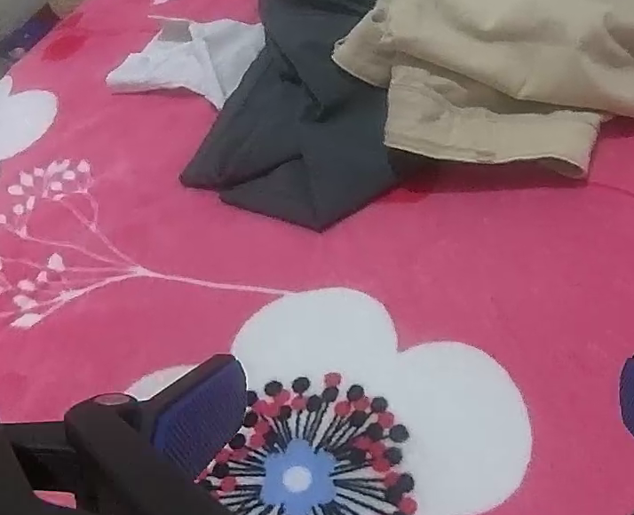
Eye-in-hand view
Input: Camera distance of the surface at <435, 136>?
Output: Somewhere near 42.4 cm.
Input: How far is the surface at <573, 16> from where the picture was taken?
Output: 41.7 cm from the camera.
Input: distance from camera to the surface at <511, 124>?
Output: The camera is 43.3 cm from the surface at <511, 124>.
Input: i need the depth for the surface at <565, 248>
Output: I'd say 40.8 cm.
